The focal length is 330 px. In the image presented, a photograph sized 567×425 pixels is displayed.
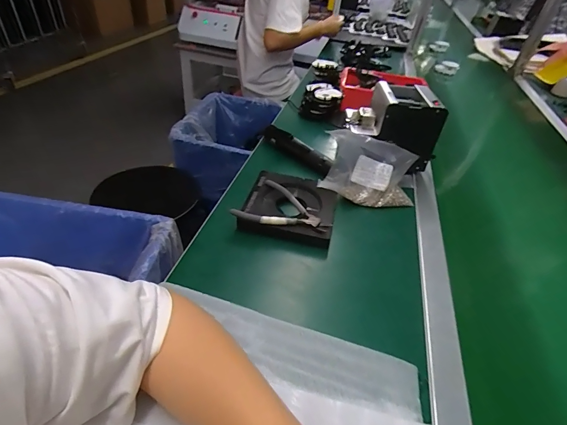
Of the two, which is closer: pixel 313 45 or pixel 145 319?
pixel 145 319

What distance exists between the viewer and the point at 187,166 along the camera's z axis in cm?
109.4

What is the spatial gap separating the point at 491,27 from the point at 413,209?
1728 millimetres

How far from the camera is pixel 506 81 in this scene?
1418 millimetres

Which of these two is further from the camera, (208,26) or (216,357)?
(208,26)

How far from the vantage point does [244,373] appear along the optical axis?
305 millimetres

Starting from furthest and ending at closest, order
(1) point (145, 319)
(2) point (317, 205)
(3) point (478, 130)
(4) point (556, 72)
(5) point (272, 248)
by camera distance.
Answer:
1. (3) point (478, 130)
2. (4) point (556, 72)
3. (2) point (317, 205)
4. (5) point (272, 248)
5. (1) point (145, 319)

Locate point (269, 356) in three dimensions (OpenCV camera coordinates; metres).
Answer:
(-0.016, 0.163, 0.372)

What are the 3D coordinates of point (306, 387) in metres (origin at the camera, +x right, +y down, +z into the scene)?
(0.024, 0.186, 0.351)

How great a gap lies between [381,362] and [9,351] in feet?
1.151

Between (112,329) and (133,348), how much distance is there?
0.028m

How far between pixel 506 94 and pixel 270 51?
103.2 cm

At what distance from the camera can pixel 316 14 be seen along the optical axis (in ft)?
6.257

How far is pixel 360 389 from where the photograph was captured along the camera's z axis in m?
0.360

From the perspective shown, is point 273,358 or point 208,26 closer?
point 273,358

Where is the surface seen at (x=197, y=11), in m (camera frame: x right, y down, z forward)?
(-0.488, -1.137, 1.865)

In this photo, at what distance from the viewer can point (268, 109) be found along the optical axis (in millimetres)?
1331

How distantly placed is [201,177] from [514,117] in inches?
52.52

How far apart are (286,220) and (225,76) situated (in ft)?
7.534

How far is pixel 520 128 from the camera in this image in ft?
4.540

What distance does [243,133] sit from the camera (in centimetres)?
138.8

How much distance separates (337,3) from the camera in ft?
5.787

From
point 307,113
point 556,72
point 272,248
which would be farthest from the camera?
point 556,72
